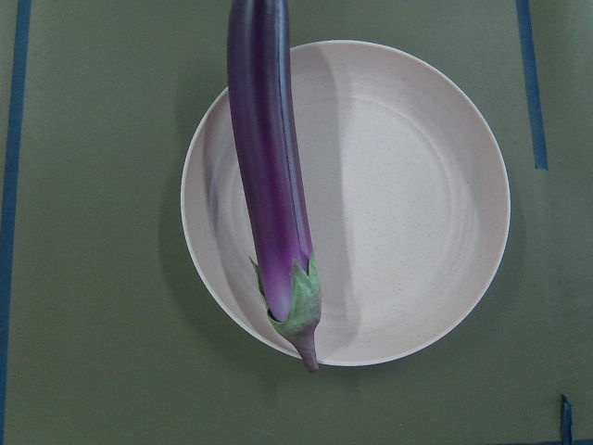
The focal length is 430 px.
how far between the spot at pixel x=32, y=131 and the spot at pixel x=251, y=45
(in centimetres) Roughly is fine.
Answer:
18 centimetres
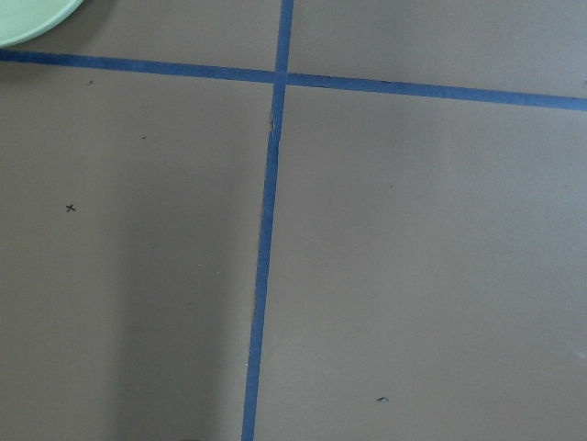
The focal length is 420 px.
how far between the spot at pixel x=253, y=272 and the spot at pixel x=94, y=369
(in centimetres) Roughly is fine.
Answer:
16 centimetres
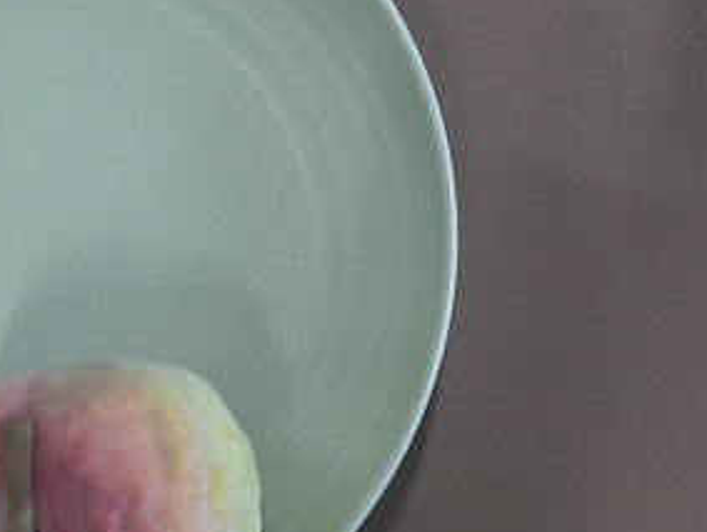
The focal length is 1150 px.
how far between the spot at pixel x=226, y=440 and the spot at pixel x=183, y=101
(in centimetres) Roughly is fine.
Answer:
10 centimetres
